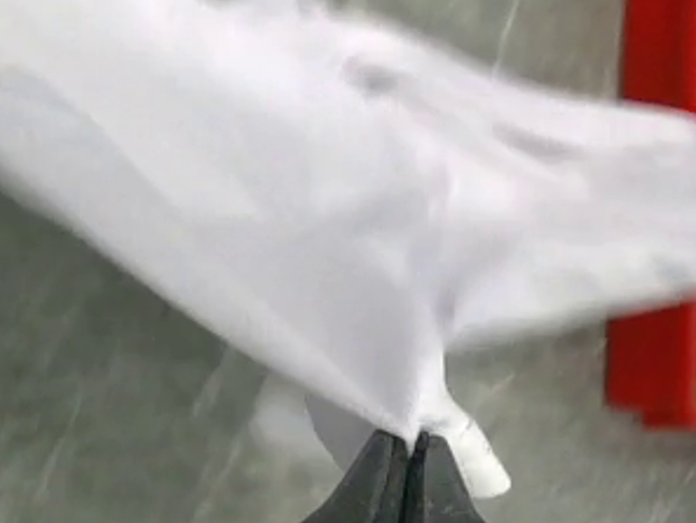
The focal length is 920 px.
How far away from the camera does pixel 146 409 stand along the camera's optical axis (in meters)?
0.41

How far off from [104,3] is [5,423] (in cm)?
16.5

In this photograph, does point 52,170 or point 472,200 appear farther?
point 472,200

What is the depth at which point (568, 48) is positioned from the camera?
0.68m

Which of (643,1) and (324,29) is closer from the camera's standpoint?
(324,29)

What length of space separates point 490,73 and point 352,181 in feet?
0.83

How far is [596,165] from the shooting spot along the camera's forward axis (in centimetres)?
50.8

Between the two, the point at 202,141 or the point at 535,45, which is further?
the point at 535,45

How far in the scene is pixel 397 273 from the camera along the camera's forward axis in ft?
1.29

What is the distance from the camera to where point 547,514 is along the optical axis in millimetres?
591

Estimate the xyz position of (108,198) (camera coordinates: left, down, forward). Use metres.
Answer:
(0.078, -0.020, 0.317)

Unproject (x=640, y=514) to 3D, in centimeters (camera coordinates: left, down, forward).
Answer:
(-22.4, 19.4, 67.1)

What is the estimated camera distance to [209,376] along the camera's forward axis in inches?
16.95

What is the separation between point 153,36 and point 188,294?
0.11 m

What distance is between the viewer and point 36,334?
1.241 ft

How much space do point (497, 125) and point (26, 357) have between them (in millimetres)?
262

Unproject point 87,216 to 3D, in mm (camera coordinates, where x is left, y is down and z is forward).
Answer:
(84, -14, 312)

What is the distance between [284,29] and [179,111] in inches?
5.35

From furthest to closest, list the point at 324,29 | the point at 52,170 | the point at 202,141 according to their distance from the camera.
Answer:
1. the point at 324,29
2. the point at 202,141
3. the point at 52,170

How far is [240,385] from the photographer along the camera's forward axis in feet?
1.45

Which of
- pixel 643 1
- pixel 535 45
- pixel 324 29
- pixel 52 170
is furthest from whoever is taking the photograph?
pixel 643 1

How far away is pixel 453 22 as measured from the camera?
0.59m

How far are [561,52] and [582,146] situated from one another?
0.601 ft
